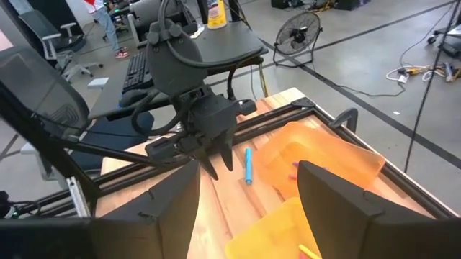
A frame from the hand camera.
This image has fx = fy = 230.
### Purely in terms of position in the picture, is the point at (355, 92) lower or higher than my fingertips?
higher

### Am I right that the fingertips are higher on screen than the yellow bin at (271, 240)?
yes

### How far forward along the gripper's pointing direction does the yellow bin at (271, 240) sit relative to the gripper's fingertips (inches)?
approx. 11.2 inches

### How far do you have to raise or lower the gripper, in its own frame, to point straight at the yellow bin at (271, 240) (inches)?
13.3 inches down

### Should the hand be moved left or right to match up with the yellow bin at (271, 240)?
right

